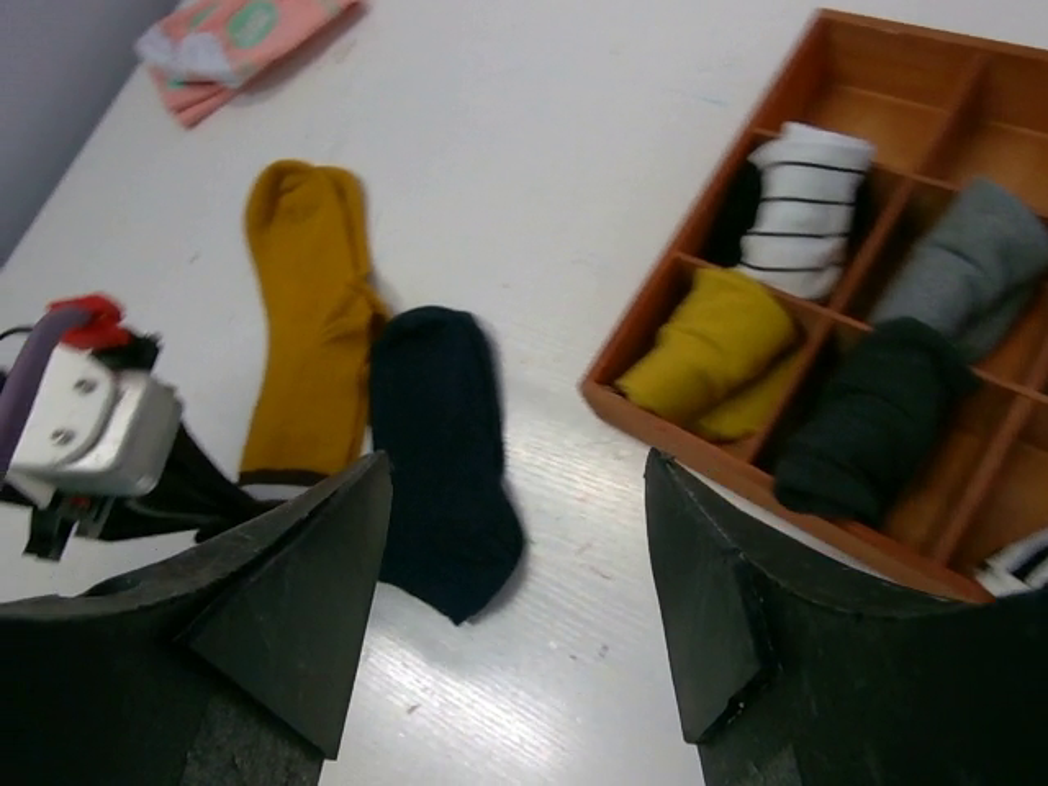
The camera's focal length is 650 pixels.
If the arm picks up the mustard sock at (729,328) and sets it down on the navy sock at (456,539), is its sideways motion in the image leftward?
yes

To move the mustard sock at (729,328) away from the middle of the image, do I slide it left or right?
right

